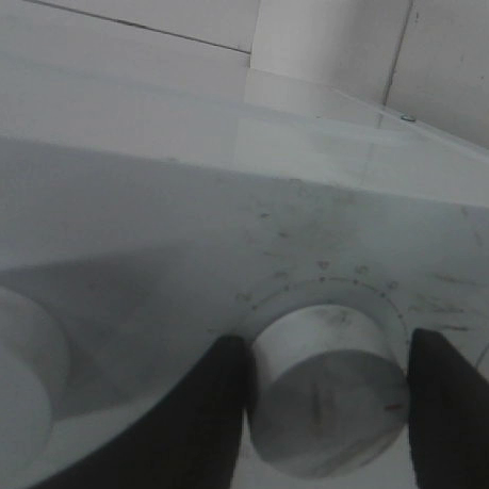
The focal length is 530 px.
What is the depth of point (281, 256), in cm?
11.5
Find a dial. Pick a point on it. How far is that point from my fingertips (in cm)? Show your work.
Where the fingertips would meet: pixel (323, 372), depth ≈ 12.0 cm
Dial: pixel (325, 389), depth ≈ 10.8 cm
Forward = object depth - fingertip depth = 10.8 - 12.0 = -1.2 cm
Right of the fingertips ≈ 0.0 cm
Down from the fingertips ≈ 0.0 cm
Distance = √(forward² + right² + down²) = √((-1.2)² + 0.0² + 0.0²) = 1.2 cm
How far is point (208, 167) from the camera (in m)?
0.106
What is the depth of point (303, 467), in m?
0.112
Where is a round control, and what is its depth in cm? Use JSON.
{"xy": [14, 363], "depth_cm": 9.7}
